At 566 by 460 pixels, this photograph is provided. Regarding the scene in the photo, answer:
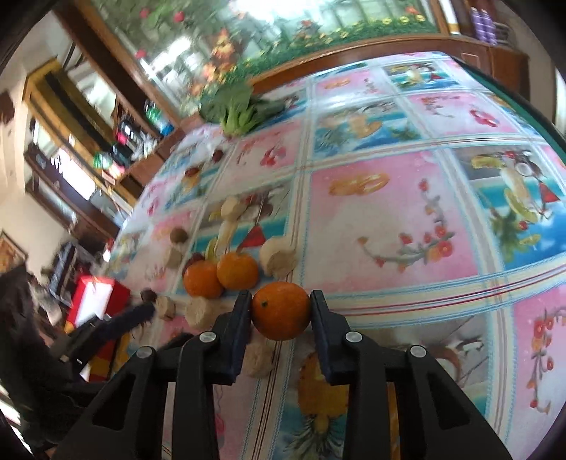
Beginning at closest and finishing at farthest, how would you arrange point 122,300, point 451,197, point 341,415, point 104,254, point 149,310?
point 341,415 < point 451,197 < point 149,310 < point 122,300 < point 104,254

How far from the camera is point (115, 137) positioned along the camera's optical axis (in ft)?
4.796

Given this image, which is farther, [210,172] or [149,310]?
[210,172]

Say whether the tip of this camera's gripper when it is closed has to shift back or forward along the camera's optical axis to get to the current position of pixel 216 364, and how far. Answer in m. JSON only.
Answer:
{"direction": "back", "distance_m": 0.061}

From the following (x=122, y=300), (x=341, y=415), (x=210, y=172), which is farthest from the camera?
(x=210, y=172)

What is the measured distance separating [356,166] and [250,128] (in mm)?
259

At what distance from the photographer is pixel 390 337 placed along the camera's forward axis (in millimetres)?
102

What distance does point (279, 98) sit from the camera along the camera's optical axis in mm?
398

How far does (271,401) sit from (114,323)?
0.144 meters

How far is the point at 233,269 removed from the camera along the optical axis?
153mm

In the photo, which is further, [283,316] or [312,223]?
[312,223]

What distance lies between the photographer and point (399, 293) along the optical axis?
0.114 metres

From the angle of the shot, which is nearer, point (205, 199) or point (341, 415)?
point (341, 415)

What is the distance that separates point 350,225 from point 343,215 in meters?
0.012

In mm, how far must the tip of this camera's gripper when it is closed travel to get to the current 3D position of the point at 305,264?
38

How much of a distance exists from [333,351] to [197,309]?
0.110m

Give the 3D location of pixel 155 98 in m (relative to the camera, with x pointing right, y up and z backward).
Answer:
(-0.825, 0.927, -1.033)

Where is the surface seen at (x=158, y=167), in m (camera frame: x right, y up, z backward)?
(-0.881, 0.521, -1.337)

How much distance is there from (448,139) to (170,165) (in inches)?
23.08

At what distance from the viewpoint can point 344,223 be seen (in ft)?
0.531

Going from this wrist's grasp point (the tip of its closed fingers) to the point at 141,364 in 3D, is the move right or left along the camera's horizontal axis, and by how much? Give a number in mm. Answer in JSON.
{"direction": "left", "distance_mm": 51}

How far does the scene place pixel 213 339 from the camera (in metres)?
0.077

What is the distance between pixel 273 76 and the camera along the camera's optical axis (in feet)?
3.016

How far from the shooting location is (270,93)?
43.8 cm

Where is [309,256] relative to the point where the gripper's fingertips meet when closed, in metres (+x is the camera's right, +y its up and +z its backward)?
(0.020, 0.024, -0.031)

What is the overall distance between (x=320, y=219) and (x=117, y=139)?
224.0 cm

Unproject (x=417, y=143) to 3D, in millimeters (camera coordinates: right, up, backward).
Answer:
(136, 95, -170)
